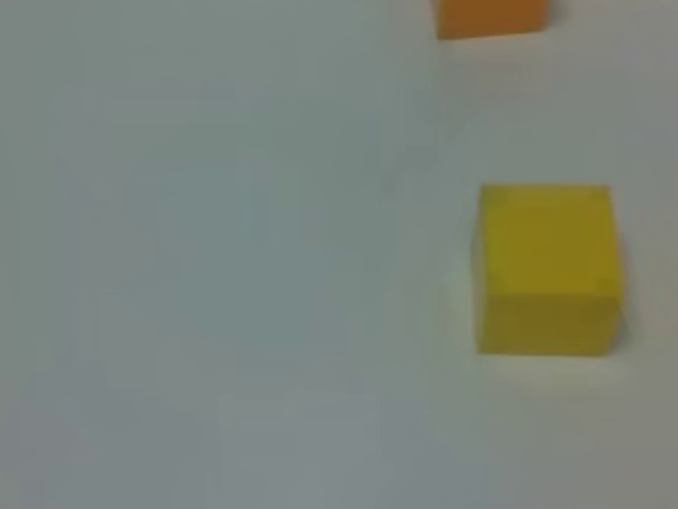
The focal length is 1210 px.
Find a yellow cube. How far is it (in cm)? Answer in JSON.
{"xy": [545, 245], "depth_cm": 34.8}
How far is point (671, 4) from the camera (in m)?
0.455
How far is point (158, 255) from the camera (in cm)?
39.3
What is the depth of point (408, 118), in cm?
42.6
